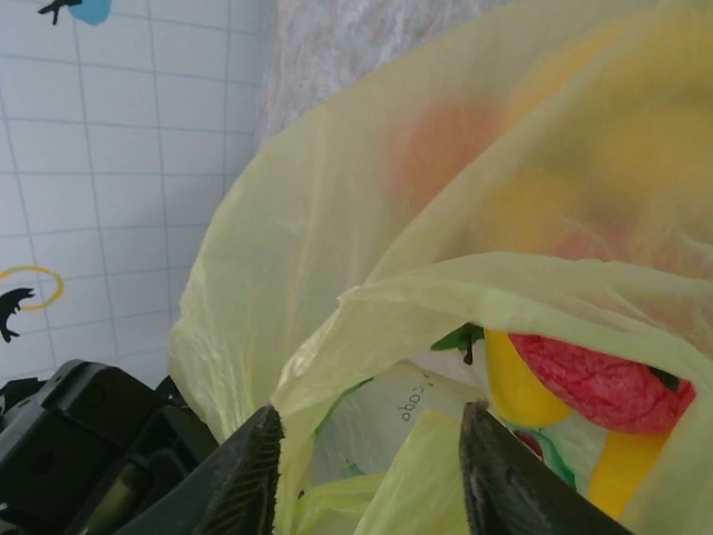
Q1. Which one is less deep in the scene, the red fruit at [613, 385] or point [206, 464]? Answer in JSON.
A1. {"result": "point [206, 464]"}

Q2. What is the distance between the camera and point [175, 101]? [cm] Roughly is fine. Answer in JSON.
A2. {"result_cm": 60}

Q3. How far is the red fruit at [613, 385] to point [206, 464]? [cm] Roughly is fine. Answer in JSON.
A3. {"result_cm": 11}

Q4. Identify whichever of point [97, 225] and point [619, 256] lies farther from the camera. Answer in JSON.
A4. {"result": "point [97, 225]"}

Q5. How long would a straight line from point [218, 20] to point [97, 225] be? [cm] Roughly is fine. Answer in JSON.
A5. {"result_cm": 33}

Q6. What's the distance from my viewpoint to point [66, 259]? [cm] Roughly is fine. Answer in JSON.
A6. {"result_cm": 60}

Q7. Tell me if point [260, 54] is nearer to the camera than 20cm. Answer in JSON.
A7. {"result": false}

